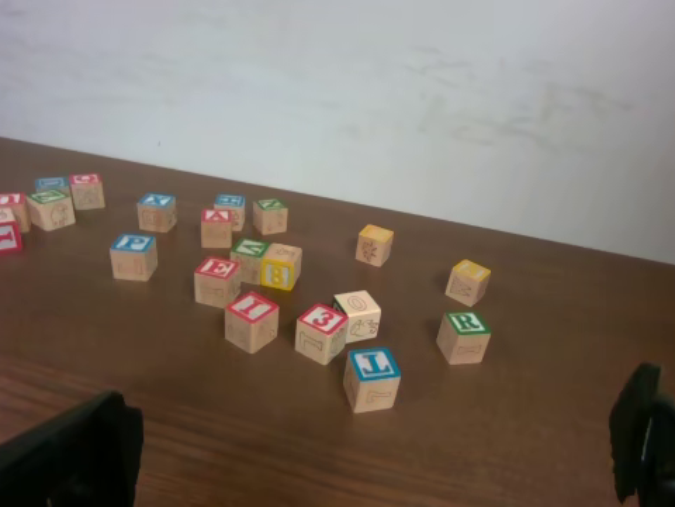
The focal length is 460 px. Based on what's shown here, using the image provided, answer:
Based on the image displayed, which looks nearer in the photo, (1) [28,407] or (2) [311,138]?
(1) [28,407]

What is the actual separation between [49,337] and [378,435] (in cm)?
25.2

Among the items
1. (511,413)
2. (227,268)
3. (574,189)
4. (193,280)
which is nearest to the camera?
(511,413)

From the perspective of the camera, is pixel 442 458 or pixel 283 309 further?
pixel 283 309

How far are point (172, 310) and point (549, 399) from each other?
314mm

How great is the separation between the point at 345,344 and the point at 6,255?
0.325 metres

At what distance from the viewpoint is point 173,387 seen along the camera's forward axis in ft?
1.039

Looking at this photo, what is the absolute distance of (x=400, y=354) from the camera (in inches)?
14.73

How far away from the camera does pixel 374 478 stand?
27.4cm

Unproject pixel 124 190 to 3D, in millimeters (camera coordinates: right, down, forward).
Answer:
(-265, -78, 577)

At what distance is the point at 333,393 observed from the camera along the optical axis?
329 millimetres

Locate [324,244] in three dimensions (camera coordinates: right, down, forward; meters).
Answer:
(-0.015, -0.010, 0.521)

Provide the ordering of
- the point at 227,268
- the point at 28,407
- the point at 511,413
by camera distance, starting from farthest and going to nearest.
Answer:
the point at 227,268 > the point at 511,413 > the point at 28,407

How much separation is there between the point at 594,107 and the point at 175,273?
500mm

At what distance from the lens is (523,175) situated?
575 mm

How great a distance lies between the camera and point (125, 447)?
0.295 feet

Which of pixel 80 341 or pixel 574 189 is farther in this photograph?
pixel 574 189

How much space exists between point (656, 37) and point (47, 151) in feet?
2.571

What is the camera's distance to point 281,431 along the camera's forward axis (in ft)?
0.972

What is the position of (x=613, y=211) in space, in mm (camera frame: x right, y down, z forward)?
(360, -54, 577)

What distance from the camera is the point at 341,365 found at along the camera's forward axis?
1.158 feet

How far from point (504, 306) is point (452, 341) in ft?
0.395

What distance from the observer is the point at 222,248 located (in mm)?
486
